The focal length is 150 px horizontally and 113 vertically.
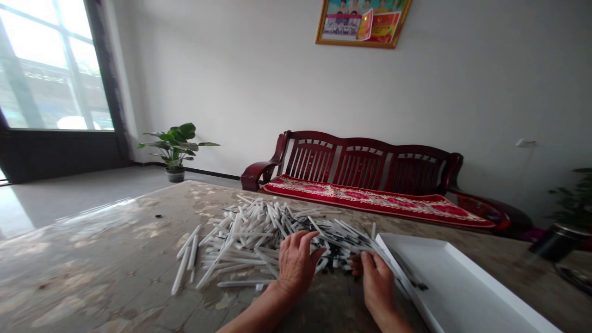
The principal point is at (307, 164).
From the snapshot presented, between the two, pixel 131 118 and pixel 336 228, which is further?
pixel 131 118

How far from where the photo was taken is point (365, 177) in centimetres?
146.4

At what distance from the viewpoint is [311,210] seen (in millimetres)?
629

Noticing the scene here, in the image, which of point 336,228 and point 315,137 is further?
point 315,137

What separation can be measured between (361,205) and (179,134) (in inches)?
80.17

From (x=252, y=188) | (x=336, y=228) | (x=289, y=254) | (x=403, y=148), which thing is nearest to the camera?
(x=289, y=254)

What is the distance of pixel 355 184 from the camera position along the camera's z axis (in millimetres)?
1477

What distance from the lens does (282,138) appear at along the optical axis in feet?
4.726

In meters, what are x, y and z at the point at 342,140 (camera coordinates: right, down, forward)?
(0.349, -0.319, 1.461)

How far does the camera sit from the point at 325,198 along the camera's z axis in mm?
1014

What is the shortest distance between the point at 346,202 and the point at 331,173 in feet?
1.731

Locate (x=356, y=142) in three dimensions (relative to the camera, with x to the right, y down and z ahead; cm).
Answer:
(48.6, -29.4, 145.3)

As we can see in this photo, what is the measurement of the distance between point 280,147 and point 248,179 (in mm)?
630

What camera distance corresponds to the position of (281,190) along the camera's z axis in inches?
41.26

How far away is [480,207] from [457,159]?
1.847ft

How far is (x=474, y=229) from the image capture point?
3.077 ft

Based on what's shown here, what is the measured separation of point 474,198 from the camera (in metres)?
1.093

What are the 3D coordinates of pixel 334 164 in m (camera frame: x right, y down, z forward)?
(0.273, 0.003, 1.472)

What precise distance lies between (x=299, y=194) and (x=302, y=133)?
797mm

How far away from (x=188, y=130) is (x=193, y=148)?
9.89 inches

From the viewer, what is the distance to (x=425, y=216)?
96.3 cm

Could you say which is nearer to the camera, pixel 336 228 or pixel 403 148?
pixel 336 228

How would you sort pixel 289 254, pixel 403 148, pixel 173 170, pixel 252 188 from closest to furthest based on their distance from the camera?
pixel 289 254
pixel 252 188
pixel 403 148
pixel 173 170
